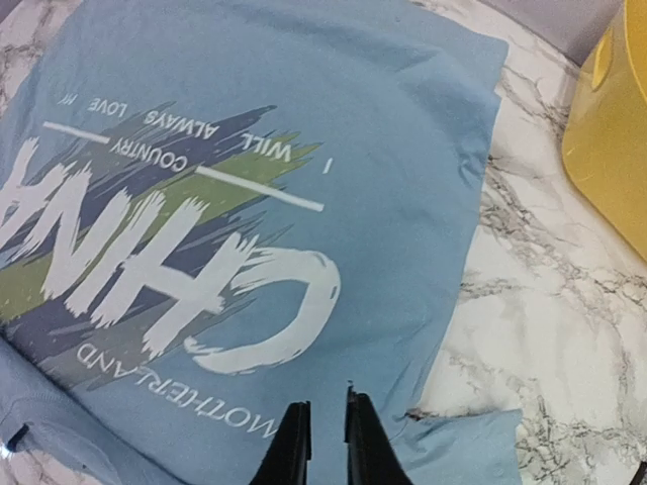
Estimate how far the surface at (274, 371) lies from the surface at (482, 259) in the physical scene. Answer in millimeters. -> They're about 163 millimeters apart.
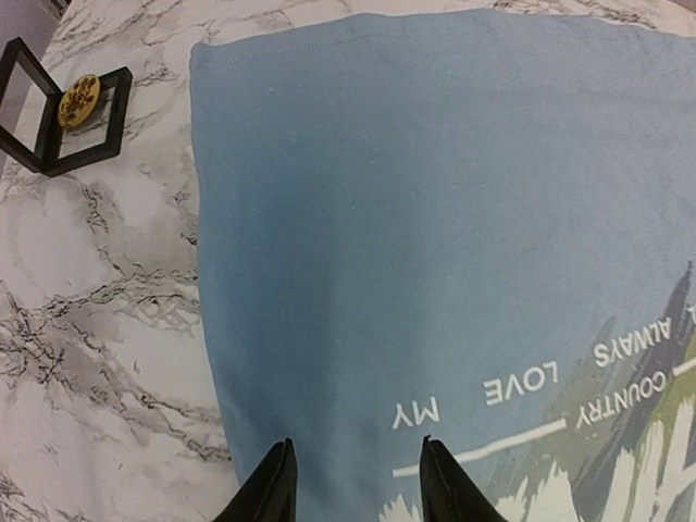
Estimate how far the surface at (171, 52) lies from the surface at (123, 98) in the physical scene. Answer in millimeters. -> They're about 48 millimeters apart.
